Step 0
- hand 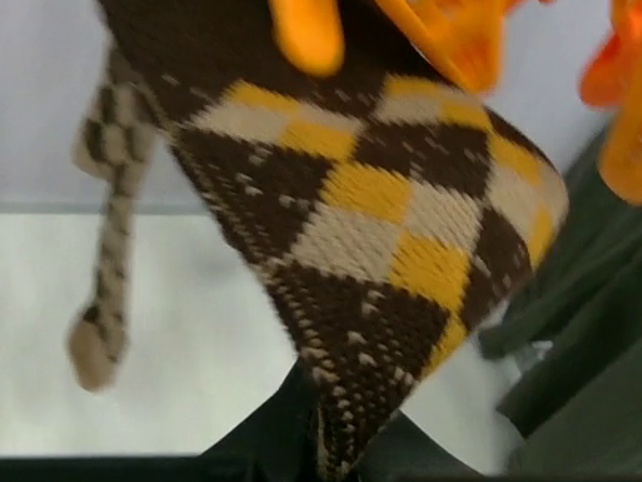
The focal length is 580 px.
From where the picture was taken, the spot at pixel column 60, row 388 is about 48.0cm away.
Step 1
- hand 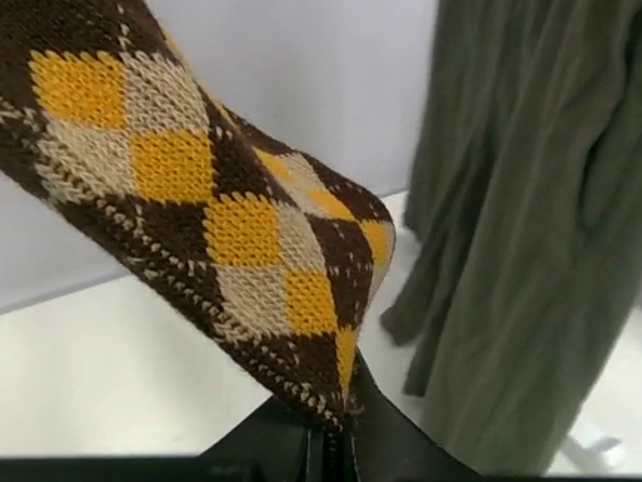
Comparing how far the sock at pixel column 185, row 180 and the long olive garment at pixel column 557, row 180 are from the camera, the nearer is the sock.
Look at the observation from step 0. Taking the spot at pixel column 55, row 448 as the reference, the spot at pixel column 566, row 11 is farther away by 27.9cm.
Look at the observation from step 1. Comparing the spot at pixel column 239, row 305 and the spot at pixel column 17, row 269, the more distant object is the spot at pixel column 17, row 269.
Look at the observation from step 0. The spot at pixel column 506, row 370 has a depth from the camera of 66.5cm.
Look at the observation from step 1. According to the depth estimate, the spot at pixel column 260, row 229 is 8.7cm from the camera.
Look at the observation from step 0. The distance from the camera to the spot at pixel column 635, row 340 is 48.4cm.
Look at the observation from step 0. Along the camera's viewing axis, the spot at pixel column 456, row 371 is 63.9cm out.
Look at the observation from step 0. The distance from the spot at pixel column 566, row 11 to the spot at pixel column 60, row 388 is 70.2cm.
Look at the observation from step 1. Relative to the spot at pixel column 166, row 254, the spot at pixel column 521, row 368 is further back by 23.3cm.
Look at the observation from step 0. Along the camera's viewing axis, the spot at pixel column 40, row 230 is 60.2cm out.
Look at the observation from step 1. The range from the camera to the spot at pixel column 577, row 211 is 26.2cm.
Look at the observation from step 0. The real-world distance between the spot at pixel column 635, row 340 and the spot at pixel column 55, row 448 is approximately 48.5cm.
